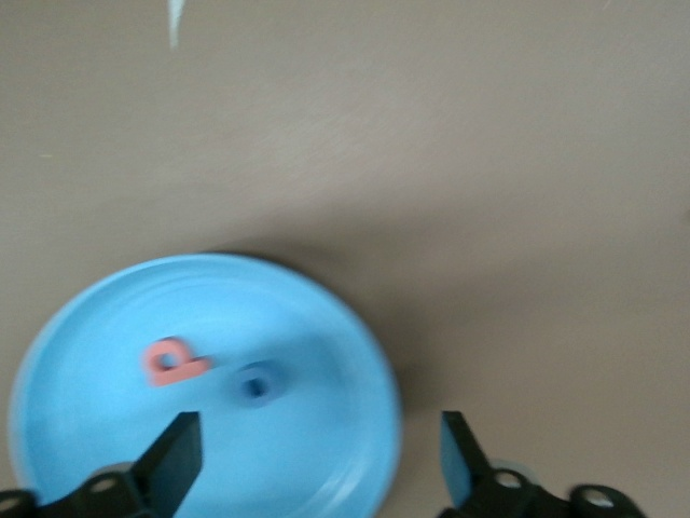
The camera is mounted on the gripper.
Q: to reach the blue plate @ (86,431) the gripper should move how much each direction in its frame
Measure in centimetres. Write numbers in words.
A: left: thirteen centimetres, down: four centimetres, forward: six centimetres
